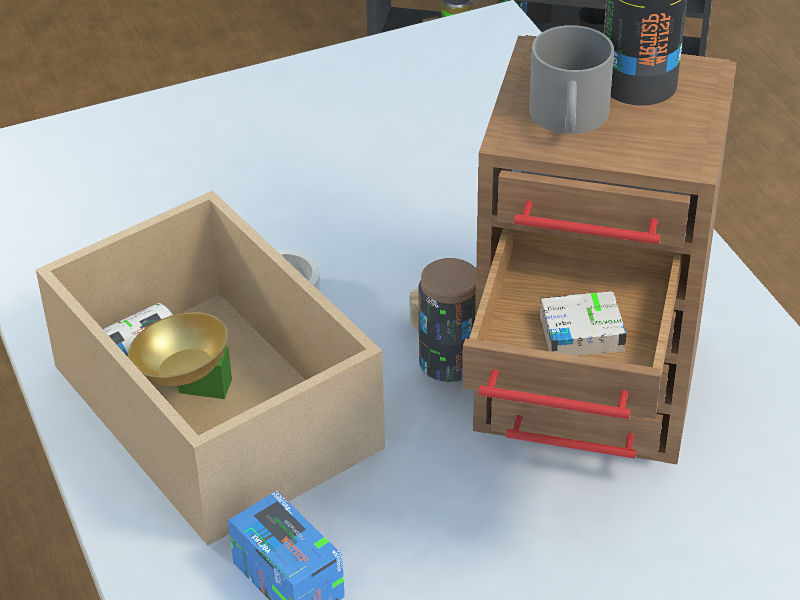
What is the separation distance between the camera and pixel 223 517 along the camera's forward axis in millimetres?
2076

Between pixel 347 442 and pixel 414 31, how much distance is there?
0.966 metres

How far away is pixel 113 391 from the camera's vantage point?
2.143m

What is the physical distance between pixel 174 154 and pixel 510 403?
2.520 feet

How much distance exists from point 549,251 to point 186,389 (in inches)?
20.70

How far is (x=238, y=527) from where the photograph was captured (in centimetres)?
200.6

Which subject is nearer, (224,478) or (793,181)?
(224,478)

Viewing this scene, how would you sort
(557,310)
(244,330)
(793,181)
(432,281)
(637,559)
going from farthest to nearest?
1. (793,181)
2. (244,330)
3. (432,281)
4. (637,559)
5. (557,310)

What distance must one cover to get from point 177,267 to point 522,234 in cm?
52.7

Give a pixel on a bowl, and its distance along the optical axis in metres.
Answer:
[179,348], 2.237 metres

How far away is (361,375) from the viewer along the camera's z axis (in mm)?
2087

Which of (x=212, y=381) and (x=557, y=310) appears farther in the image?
(x=212, y=381)

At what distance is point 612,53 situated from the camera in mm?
1915

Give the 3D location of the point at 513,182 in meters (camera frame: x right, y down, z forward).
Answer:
(0.124, -0.128, 1.924)

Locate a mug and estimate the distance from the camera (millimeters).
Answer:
(571, 90), 1883 millimeters

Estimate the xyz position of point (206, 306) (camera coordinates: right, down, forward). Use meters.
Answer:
(-0.263, 0.009, 2.394)

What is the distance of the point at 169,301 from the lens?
2.360m

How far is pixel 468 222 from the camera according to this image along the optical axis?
2.523 m

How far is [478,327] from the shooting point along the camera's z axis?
1.886m
